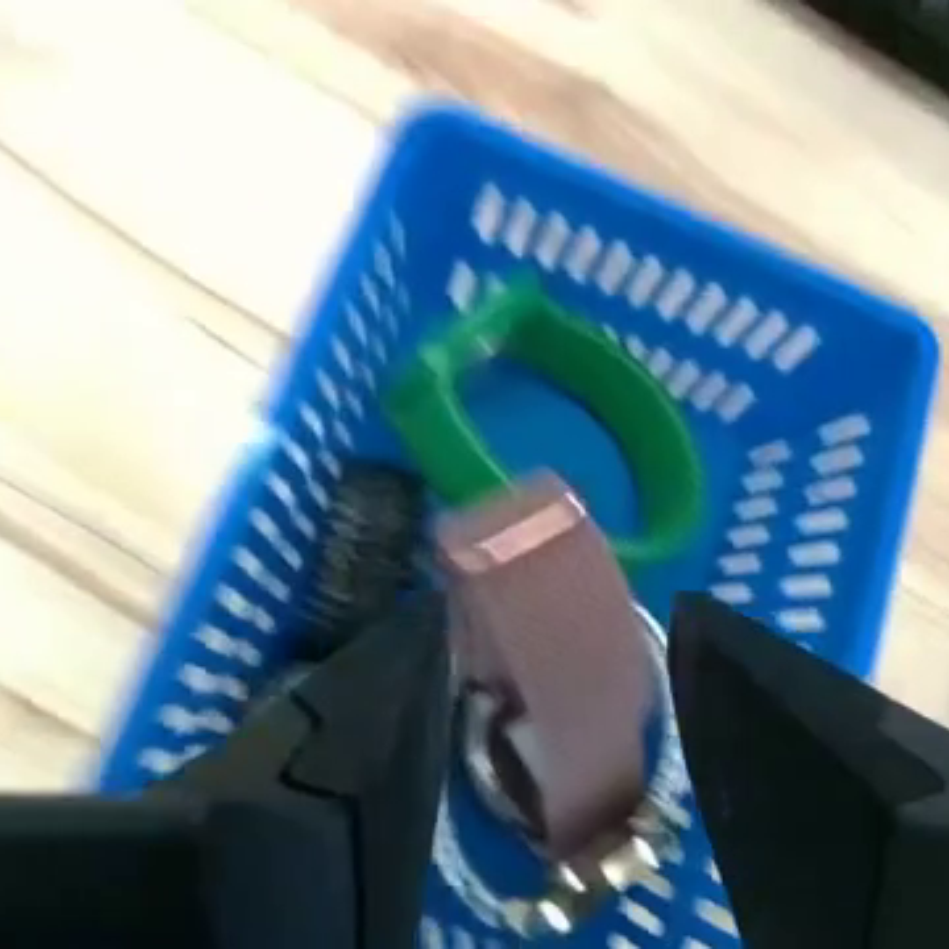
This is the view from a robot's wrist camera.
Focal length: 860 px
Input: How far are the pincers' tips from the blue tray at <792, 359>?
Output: That's about 104 millimeters.
